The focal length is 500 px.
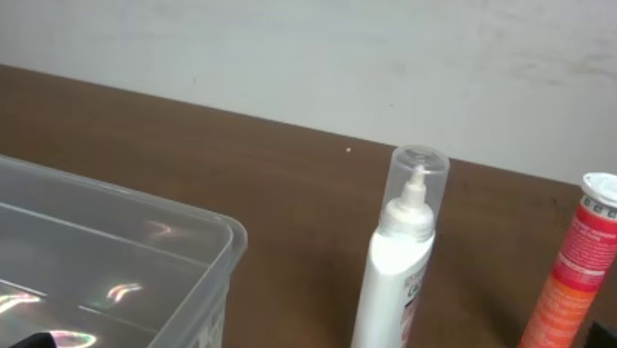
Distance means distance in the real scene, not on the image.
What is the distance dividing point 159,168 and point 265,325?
0.804ft

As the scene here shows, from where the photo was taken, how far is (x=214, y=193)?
1.595ft

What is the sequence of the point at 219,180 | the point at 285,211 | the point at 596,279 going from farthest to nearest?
the point at 219,180 > the point at 285,211 > the point at 596,279

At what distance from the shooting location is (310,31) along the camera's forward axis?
603mm

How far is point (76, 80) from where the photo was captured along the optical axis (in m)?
0.721

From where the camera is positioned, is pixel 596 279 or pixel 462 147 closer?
pixel 596 279

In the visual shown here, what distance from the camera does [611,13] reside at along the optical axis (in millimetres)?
510

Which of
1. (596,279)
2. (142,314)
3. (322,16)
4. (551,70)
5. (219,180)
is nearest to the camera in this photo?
(596,279)

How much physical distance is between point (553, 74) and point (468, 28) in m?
0.105

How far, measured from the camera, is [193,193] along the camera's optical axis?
1.581 feet

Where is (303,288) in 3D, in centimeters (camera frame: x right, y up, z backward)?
(-0.3, -8.7, -37.7)

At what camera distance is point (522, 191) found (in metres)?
0.558

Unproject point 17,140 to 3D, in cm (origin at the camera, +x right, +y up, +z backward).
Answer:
(-31.9, 3.6, -54.2)

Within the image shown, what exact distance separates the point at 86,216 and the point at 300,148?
12.85 inches

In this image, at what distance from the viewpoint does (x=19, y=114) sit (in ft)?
1.979

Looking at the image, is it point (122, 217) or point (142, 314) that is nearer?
point (122, 217)

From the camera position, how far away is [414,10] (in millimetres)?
561

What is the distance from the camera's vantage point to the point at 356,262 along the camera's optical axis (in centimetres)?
41.4

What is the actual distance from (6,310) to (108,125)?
313 millimetres

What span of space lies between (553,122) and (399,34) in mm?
201

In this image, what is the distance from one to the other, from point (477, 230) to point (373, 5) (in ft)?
0.908

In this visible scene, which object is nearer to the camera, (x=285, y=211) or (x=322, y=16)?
(x=285, y=211)

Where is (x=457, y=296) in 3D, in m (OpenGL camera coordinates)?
(0.116, -0.095, -0.389)
